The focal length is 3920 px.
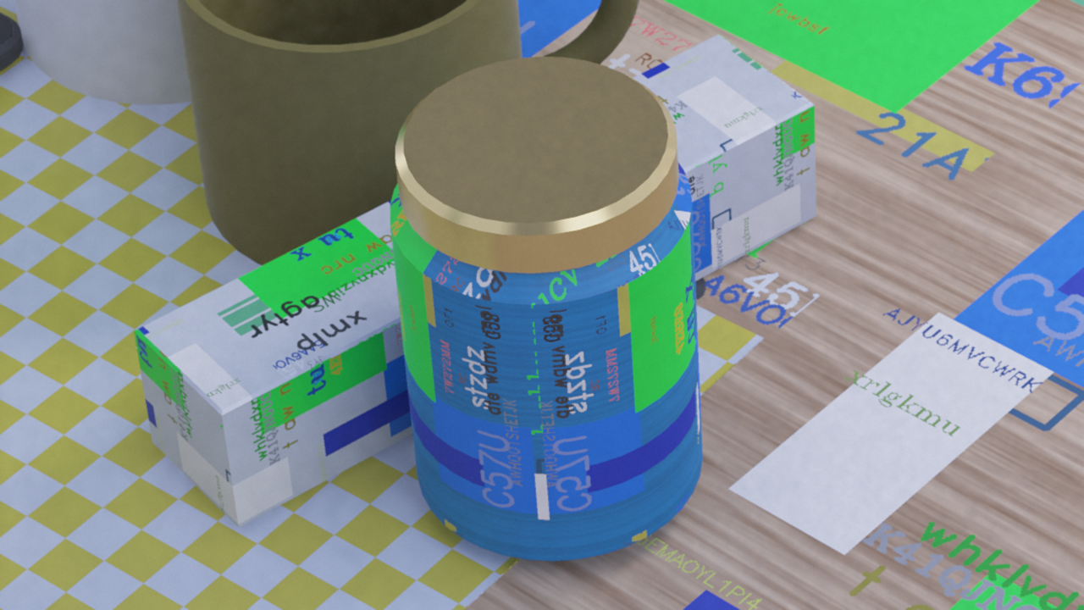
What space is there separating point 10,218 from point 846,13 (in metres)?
0.24

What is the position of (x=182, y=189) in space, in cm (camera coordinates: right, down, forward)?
(-9.7, -3.1, 106.2)

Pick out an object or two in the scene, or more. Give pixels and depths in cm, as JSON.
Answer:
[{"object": "jar", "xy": [548, 307], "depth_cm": 88.5}]

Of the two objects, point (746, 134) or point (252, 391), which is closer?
point (252, 391)

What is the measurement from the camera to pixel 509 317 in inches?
34.96

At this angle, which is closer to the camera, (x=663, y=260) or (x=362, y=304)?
(x=663, y=260)

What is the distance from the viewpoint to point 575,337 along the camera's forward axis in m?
0.89

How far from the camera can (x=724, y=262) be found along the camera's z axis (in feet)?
3.36

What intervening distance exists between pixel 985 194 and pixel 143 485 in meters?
0.24

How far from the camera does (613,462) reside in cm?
92.1

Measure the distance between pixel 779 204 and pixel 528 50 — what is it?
11.0cm

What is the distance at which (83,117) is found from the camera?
1.09 metres

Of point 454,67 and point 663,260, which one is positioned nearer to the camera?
point 663,260

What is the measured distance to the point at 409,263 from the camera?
2.950 ft

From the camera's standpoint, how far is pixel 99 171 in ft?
3.51

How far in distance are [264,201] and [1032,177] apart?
0.20 metres

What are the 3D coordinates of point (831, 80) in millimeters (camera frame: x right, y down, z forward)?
(80, -62, 1082)

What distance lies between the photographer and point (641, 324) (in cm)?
89.9
